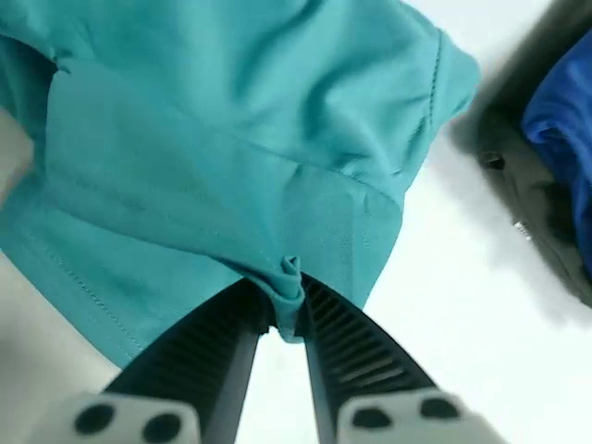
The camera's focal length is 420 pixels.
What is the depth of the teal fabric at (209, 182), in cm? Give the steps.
Real size ≈ 17.9 cm
Edge pixels: (22, 182), (411, 182)
Apparent size = 411 - 22 = 389 px
Depth = focal length * real size / apparent size = 420 * 17.9 / 389 = 19.3 cm
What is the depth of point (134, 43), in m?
0.182
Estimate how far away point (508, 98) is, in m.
0.229
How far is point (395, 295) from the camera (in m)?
0.228
